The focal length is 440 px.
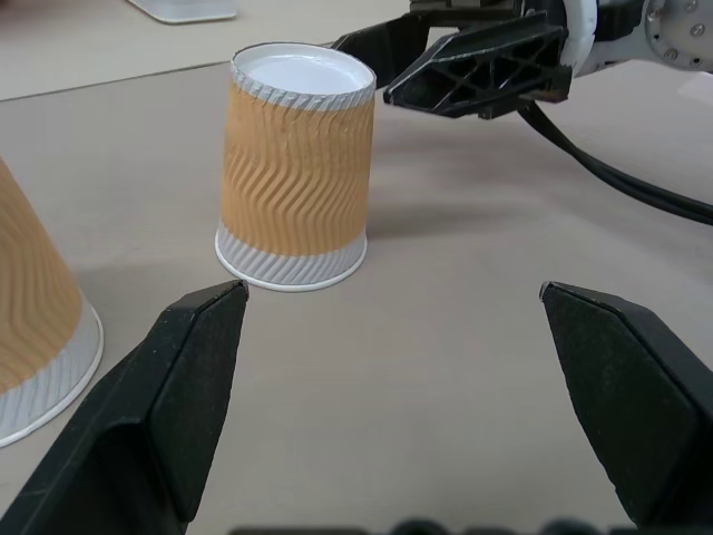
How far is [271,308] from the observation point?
0.643 feet

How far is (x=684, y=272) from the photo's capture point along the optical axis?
0.253 metres

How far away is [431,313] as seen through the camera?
8.09 inches

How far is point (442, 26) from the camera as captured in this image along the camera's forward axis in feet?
0.769

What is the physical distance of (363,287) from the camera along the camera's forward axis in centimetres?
21.2

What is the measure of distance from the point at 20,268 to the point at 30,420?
0.057 m

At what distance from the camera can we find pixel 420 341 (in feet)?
0.633

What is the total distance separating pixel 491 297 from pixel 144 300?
0.162 m

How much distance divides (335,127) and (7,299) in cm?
12.0

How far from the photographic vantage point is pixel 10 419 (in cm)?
14.4

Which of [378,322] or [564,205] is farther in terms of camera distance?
[564,205]

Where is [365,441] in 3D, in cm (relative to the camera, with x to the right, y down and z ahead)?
(0.3, 6.2, 15.7)

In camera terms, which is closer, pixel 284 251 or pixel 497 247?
pixel 284 251

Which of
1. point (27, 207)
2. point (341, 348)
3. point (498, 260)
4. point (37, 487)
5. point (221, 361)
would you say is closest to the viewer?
point (37, 487)

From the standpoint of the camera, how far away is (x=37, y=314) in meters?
0.137

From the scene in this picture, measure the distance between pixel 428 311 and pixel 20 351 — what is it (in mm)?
156

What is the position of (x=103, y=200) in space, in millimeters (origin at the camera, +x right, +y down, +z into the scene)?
(-135, -37, 231)

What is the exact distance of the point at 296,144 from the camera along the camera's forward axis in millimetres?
165

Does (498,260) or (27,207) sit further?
(498,260)

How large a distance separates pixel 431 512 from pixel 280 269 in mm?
113

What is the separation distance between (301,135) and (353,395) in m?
0.101

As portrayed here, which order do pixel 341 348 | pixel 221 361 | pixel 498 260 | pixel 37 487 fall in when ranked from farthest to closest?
1. pixel 498 260
2. pixel 341 348
3. pixel 221 361
4. pixel 37 487

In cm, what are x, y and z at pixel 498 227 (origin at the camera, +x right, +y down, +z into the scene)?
(8.3, -2.4, 26.0)
